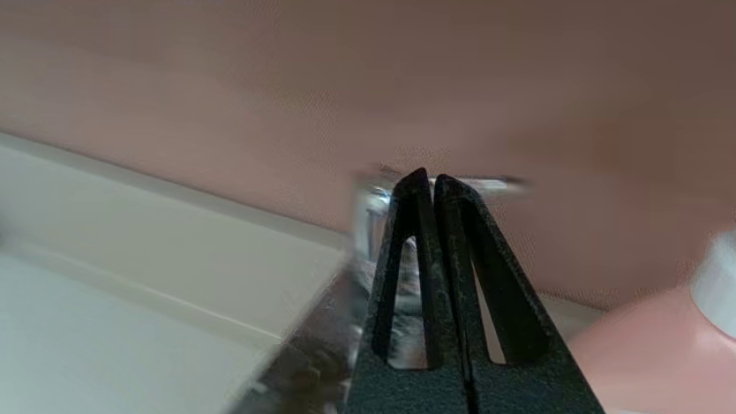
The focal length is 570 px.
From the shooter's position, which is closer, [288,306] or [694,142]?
[694,142]

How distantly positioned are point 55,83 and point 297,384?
25.6cm

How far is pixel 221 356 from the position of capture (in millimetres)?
333

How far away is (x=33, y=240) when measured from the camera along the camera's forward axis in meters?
0.398

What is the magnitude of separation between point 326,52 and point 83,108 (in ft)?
0.552

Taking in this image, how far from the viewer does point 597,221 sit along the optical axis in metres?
0.231

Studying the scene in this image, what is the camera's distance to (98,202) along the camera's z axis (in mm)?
350

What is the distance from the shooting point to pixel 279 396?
17.3 cm

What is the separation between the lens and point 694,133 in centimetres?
19.9

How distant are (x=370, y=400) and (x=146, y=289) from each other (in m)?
0.330

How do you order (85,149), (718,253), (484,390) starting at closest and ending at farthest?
(484,390), (718,253), (85,149)

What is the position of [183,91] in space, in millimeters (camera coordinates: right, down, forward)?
(-95, -59, 297)

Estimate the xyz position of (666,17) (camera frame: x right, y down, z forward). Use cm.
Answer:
(10.1, -6.4, 18.6)

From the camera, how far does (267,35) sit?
26.0cm

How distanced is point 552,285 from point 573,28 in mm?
113

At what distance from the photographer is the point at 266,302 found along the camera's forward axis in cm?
32.8

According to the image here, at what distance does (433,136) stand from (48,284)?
28.4 cm

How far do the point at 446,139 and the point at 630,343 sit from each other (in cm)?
11.8

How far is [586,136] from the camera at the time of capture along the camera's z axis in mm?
217

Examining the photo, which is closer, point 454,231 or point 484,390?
point 484,390

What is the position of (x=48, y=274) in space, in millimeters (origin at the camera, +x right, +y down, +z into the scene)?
(-213, 45, 388)

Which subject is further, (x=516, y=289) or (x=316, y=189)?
(x=316, y=189)

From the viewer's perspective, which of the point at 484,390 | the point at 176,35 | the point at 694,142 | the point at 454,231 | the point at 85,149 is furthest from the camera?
the point at 85,149
